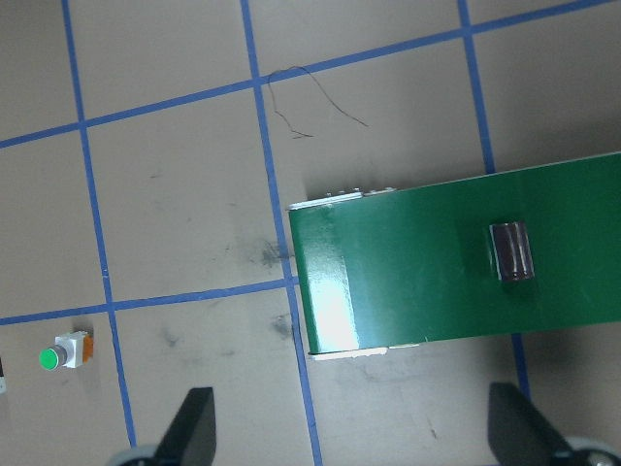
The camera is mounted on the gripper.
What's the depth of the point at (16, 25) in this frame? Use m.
0.596

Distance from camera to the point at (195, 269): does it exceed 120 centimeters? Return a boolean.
False

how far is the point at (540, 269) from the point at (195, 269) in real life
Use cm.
38.4

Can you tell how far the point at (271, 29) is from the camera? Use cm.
52.8

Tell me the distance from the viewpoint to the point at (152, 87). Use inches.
22.0

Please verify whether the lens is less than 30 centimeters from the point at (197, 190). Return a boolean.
False

